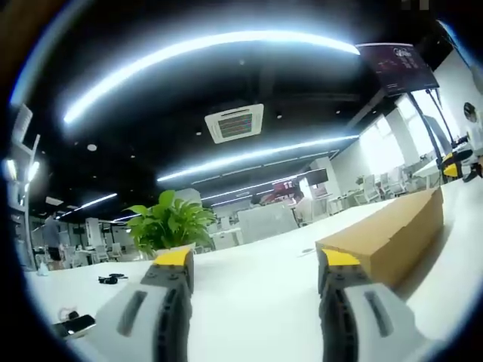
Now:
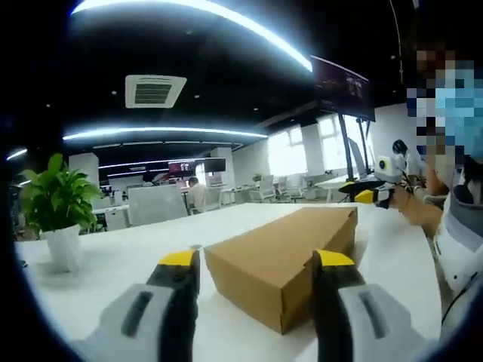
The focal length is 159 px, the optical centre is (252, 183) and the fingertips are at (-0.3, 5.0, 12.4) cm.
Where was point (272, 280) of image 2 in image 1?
[364, 251]
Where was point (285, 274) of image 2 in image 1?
[374, 246]
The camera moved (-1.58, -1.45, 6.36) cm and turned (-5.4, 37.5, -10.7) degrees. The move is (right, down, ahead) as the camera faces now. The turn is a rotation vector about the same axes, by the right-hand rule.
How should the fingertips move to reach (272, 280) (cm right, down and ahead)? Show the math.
Same point in image 1: (364, 251)
Lens distortion: too large to triangulate
Estimated depth ≈ 13.1 cm
Right of the camera ≈ 1.9 cm
Down from the camera ≈ 9.3 cm
Offset = (right, down, depth) - fingertips = (1.9, 9.3, 13.1) - (-0.3, 5.0, 12.4) = (2.2, 4.3, 0.7) cm
Between the fingers? no
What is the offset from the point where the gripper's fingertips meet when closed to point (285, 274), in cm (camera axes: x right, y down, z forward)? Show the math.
Same point in image 1: (374, 246)
Lens distortion: too large to triangulate
Estimated depth ≈ 13.7 cm
Right of the camera ≈ 3.3 cm
Down from the camera ≈ 9.0 cm
Offset = (right, down, depth) - fingertips = (3.3, 9.0, 13.7) - (-0.3, 5.0, 12.4) = (3.6, 4.0, 1.3) cm
Between the fingers? no
